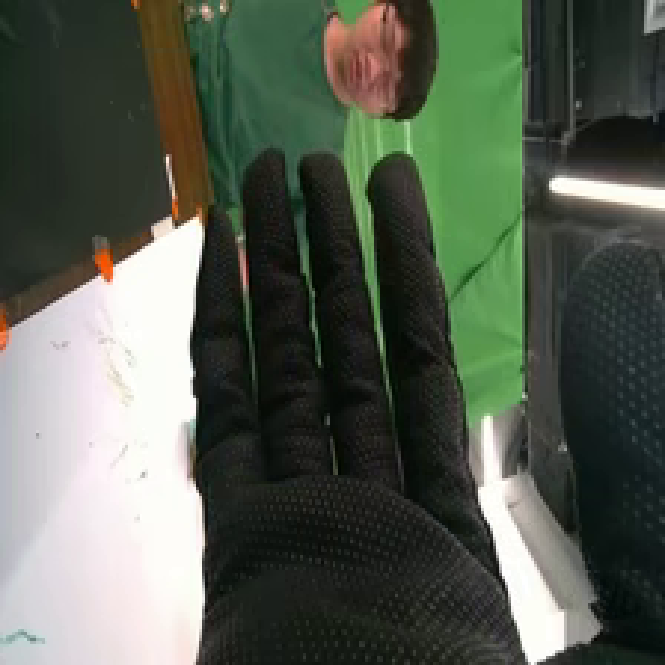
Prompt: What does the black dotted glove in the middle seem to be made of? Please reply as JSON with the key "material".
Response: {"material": "fabric"}

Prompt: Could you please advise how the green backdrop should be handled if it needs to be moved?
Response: Gently, keeping it from creasing

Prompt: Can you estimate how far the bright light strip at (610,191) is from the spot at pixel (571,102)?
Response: 0.51 m

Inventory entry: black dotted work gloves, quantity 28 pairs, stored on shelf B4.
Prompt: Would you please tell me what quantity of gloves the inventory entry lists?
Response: 28 pairs

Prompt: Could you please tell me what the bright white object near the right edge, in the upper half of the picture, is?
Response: It is a glowing light strip, likely a tube lamp.

